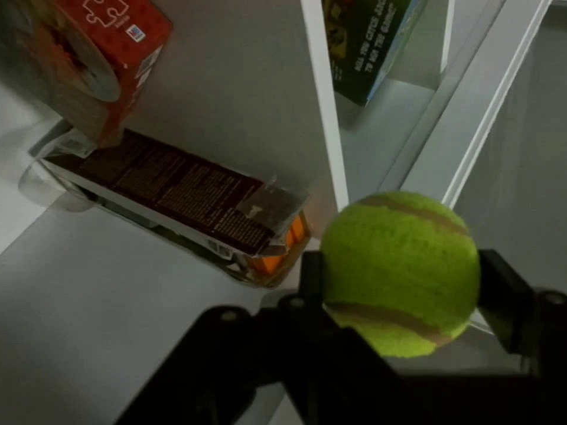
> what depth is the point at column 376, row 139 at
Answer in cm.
56.3 centimetres
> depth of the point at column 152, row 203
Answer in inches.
18.2 inches
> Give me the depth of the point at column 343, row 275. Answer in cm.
14.6 centimetres
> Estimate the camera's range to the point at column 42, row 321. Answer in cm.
51.4 centimetres
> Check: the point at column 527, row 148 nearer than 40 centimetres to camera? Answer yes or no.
no
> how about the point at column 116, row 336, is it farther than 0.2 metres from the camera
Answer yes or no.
yes
